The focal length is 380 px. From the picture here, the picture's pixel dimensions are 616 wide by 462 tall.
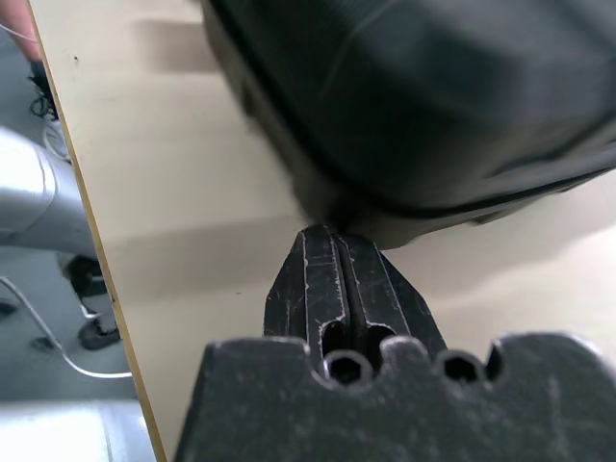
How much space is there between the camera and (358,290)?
0.227ft

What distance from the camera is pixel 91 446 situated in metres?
0.242

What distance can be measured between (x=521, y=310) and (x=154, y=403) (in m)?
0.109

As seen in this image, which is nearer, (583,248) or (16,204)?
(583,248)

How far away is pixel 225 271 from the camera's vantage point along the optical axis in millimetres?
106

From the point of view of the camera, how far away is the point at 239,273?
0.351ft

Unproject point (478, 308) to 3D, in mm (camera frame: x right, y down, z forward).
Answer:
(53, 24, 114)

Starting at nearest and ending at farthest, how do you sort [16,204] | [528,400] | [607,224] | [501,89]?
[528,400] → [501,89] → [607,224] → [16,204]

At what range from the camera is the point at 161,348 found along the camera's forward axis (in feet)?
0.306

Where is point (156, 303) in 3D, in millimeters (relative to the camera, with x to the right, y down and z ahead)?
(-38, 19, 98)

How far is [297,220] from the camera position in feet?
0.390

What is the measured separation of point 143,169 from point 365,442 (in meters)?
0.104

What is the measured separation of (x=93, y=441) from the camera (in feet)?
0.804

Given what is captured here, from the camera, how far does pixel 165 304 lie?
0.099 metres

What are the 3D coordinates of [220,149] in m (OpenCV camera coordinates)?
(-0.028, -0.027, 0.127)

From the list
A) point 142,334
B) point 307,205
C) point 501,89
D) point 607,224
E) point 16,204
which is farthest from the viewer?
point 16,204

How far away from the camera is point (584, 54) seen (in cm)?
7.9

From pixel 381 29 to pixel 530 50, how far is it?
0.097 ft

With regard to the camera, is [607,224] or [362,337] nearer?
[362,337]

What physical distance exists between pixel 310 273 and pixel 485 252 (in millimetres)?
78

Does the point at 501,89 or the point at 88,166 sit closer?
the point at 501,89

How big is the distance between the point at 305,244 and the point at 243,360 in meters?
0.040
